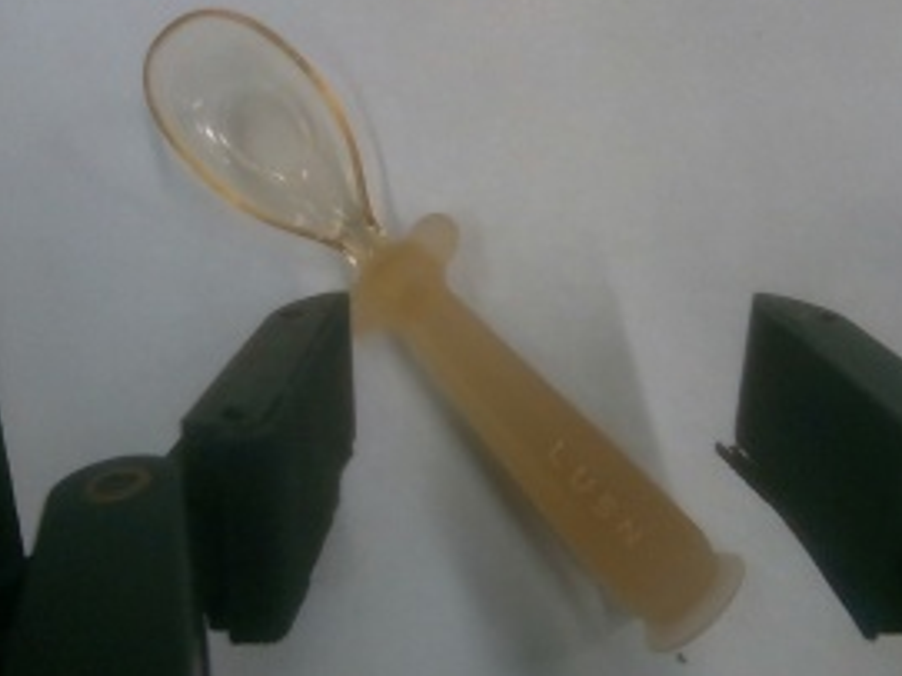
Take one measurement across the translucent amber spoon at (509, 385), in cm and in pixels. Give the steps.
Actual size ≈ 14.7 cm
Edges: (168, 32), (723, 607)
Apparent size = √((723 - 168)² + (607 - 32)²) = 799 px
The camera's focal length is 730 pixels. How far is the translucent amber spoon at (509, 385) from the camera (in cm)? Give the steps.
Depth = focal length · actual size / apparent size = 730 · 14.7 / 799 = 13.4 cm
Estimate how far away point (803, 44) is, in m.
0.147
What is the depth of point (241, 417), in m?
0.069
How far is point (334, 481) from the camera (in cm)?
8.9
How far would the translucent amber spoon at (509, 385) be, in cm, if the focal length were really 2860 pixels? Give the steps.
Depth = focal length · actual size / apparent size = 2860 · 14.7 / 799 = 52.6 cm
